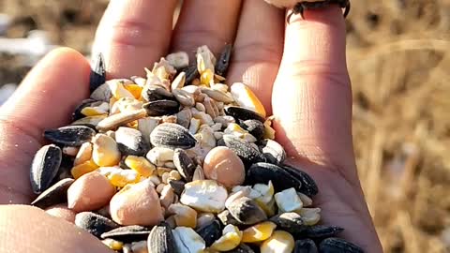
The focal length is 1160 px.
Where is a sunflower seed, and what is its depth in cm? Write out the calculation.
Location: (272, 175)
Endpoints: (248, 171), (301, 184)
Span in the image = sqrt((301 - 248)^2 + (184 - 171)^2) = 55 px
Physical span ≈ 1.1 cm
Depth = focal length * physical span / span in the image = 1160 * 1.1 / 55 = 23.2 cm
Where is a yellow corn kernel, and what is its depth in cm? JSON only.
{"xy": [258, 232], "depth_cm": 23.2}
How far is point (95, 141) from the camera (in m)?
0.246
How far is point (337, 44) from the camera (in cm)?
27.5
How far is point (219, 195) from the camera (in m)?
0.236
